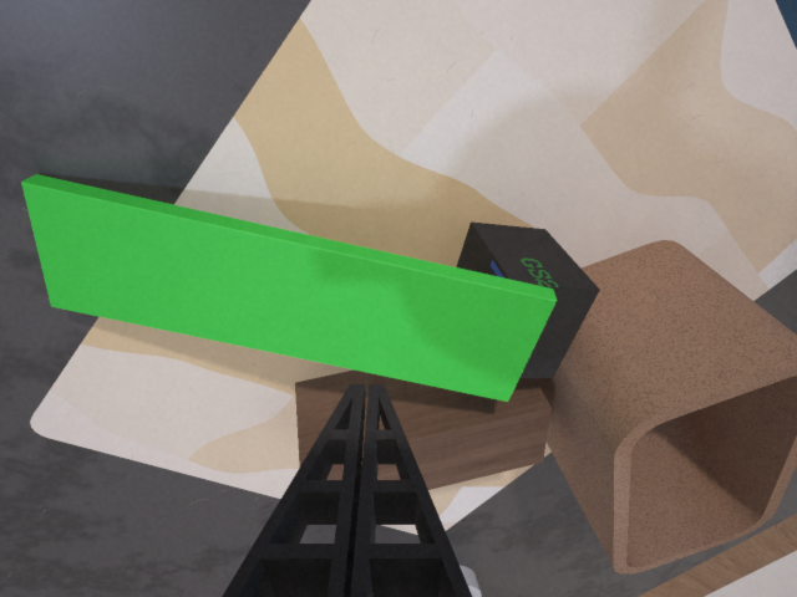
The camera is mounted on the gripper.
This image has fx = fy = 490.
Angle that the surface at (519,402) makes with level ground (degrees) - 90°
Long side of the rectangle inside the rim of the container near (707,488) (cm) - 15.3 centimeters
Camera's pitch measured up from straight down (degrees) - 39°
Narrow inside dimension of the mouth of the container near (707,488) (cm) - 8.5 centimeters
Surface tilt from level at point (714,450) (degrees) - 90°
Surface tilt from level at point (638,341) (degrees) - 90°
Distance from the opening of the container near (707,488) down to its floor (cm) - 8.9 centimeters
